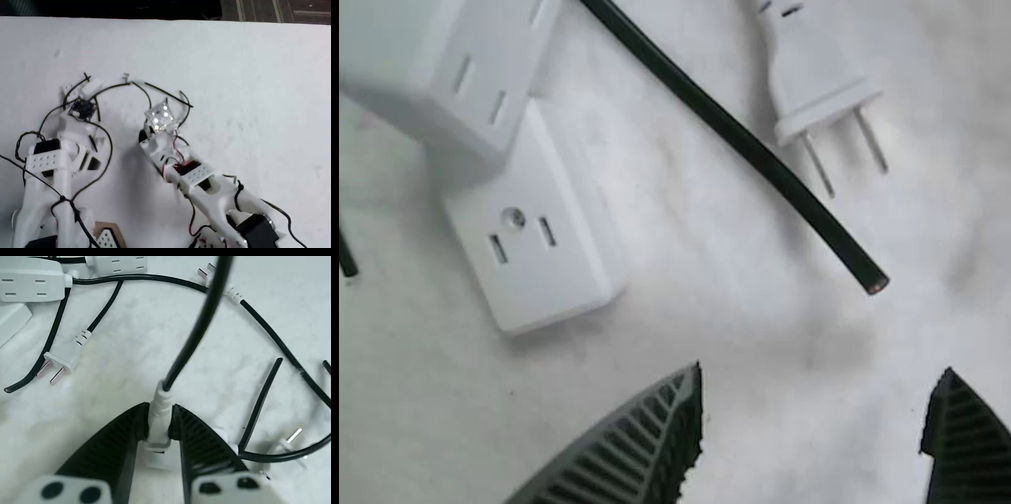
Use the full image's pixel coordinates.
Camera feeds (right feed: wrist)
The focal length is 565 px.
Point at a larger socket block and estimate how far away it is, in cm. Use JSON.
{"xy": [439, 39], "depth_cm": 9.2}
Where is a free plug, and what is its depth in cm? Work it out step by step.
Position in the image: (816, 66)
Endpoints: (769, 91), (867, 74)
Apparent size = sqrt((867 - 769)^2 + (91 - 74)^2) = 99 px
Real size ≈ 2.3 cm
Depth = focal length * real size / apparent size = 565 * 2.3 / 99 = 13.1 cm
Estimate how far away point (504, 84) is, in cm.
10.6
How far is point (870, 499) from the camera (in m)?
0.148
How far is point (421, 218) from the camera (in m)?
0.151
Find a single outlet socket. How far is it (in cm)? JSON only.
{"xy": [532, 235], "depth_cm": 12.5}
